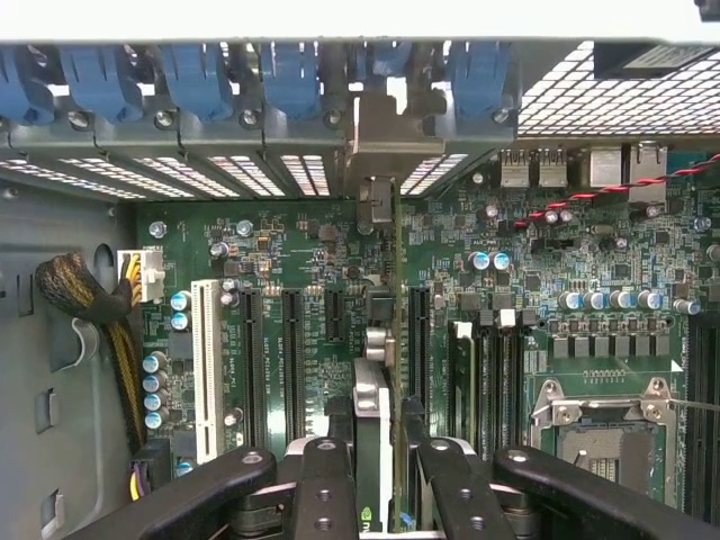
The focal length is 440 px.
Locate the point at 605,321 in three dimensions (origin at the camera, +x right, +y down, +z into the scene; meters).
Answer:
(0.124, 0.023, 0.221)

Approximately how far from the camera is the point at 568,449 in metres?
0.222

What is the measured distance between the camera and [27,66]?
9.3 centimetres

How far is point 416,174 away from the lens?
0.506ft

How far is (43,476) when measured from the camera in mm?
156

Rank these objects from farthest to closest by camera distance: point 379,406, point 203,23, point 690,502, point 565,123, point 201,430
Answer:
point 690,502 > point 201,430 > point 565,123 > point 379,406 > point 203,23

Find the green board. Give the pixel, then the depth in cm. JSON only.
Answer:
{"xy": [530, 304], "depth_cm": 22.0}

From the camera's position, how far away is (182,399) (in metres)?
0.216

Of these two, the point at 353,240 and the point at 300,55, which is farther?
the point at 353,240

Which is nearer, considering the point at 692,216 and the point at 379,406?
the point at 379,406

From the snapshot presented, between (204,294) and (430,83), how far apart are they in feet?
0.463

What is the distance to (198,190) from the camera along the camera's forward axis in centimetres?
18.0

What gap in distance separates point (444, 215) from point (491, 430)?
0.359ft

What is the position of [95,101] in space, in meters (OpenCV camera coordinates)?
(-0.056, -0.037, 0.094)

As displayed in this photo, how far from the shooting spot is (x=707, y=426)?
0.737 feet

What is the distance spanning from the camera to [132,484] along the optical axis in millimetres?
189

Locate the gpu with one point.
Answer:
[371, 451]

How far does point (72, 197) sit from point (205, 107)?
11.0 cm

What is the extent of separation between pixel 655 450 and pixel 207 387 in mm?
226
